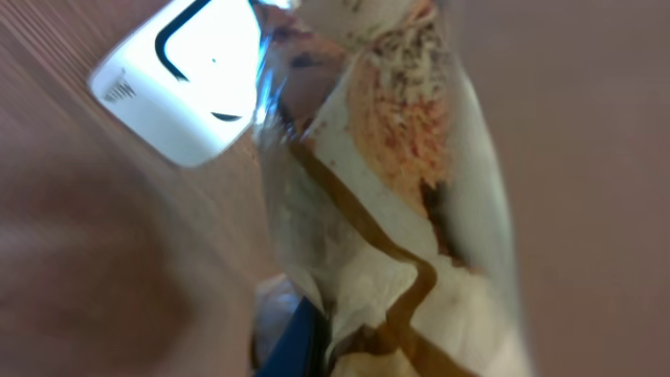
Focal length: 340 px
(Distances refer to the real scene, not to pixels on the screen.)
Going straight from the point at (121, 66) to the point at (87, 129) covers 6 centimetres.
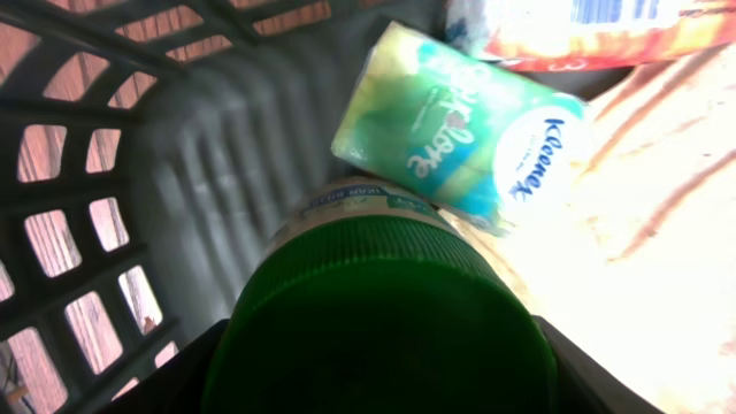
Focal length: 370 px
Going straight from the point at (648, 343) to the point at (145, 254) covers 20 centimetres.
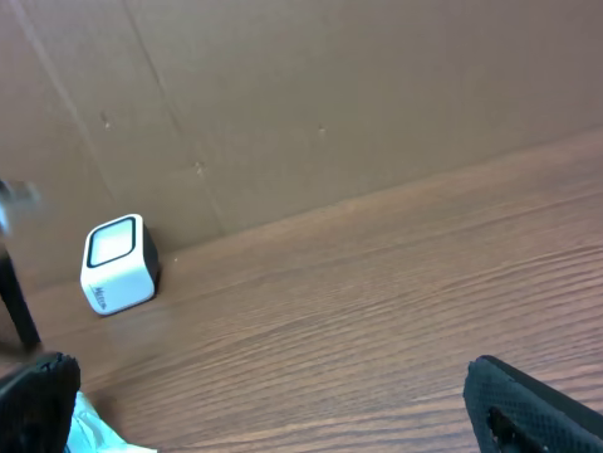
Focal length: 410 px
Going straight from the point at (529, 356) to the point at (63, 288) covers 67 centimetres.
